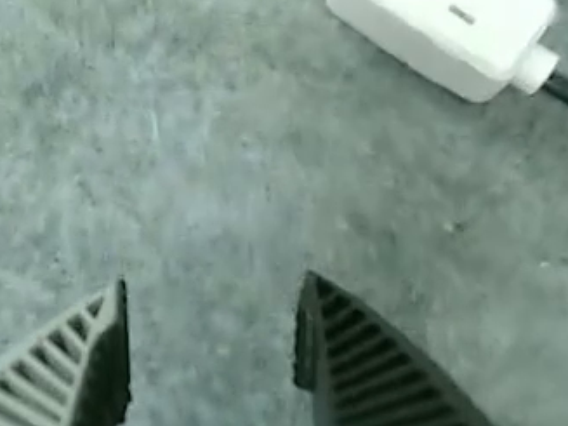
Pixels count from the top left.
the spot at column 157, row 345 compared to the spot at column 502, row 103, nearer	the spot at column 157, row 345
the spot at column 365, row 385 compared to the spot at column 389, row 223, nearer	the spot at column 365, row 385
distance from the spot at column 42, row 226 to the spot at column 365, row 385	98 mm
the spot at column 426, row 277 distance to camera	191 mm
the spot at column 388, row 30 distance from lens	195 mm
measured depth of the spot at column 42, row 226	174 mm
